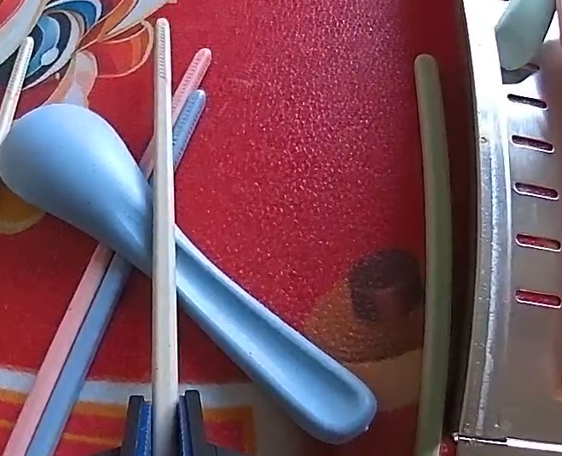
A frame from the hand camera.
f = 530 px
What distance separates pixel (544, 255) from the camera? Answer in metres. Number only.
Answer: 0.14
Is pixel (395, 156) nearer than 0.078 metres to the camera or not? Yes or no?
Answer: No
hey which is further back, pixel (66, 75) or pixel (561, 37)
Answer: pixel (66, 75)
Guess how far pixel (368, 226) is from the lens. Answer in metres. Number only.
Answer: 0.15
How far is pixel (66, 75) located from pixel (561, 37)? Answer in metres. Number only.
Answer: 0.18
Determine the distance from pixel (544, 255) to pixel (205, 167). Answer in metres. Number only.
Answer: 0.10
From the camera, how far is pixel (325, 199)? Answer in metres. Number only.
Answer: 0.15
